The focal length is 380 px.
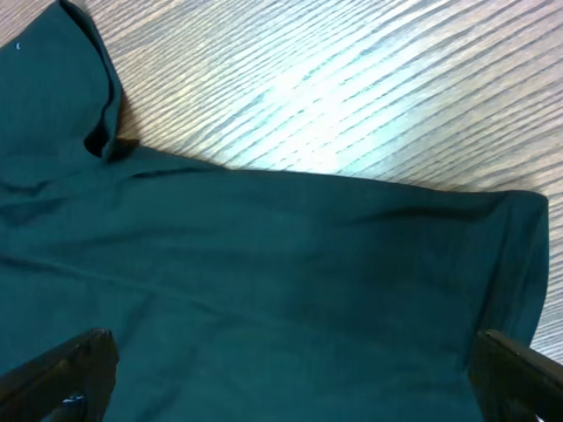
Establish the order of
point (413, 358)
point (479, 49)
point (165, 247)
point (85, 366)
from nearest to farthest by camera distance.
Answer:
point (85, 366), point (479, 49), point (413, 358), point (165, 247)

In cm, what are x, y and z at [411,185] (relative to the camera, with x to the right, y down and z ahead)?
(9.5, -1.8, 27.6)

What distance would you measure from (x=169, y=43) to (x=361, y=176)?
0.18 meters

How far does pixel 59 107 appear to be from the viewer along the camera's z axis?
331 millimetres

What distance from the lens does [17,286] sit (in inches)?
14.49

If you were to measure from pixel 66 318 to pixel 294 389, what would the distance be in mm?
223

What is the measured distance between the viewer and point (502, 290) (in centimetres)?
27.0

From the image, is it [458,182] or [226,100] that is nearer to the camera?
[458,182]

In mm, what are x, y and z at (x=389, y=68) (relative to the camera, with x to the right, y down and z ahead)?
(77, -101, 267)

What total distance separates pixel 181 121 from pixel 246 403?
248 millimetres

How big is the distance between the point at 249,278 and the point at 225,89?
0.497 ft

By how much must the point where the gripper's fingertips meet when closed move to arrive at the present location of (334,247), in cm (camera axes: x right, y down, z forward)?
(3.9, -0.6, 20.0)

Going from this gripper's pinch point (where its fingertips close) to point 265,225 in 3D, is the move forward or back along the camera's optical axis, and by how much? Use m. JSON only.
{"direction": "forward", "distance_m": 0.210}

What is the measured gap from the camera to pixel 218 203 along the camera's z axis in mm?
311

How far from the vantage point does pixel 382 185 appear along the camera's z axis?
280 millimetres

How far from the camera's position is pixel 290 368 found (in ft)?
1.05

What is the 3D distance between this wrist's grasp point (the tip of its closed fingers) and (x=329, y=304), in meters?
0.21

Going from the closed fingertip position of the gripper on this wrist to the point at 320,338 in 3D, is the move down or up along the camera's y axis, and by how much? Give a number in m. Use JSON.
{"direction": "down", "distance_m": 0.069}

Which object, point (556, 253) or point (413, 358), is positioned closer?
point (556, 253)

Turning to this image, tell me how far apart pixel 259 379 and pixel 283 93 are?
238 mm

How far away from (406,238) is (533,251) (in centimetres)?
8.6

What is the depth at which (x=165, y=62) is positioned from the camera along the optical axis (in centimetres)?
30.4

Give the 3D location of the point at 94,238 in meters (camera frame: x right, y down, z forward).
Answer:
(-0.164, 0.024, 0.338)

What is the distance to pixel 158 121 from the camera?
0.31 meters

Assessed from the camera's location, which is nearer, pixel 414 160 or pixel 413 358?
pixel 414 160

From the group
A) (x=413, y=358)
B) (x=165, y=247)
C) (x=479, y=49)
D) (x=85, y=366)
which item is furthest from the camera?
(x=165, y=247)

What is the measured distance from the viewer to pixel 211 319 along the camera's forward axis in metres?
0.33
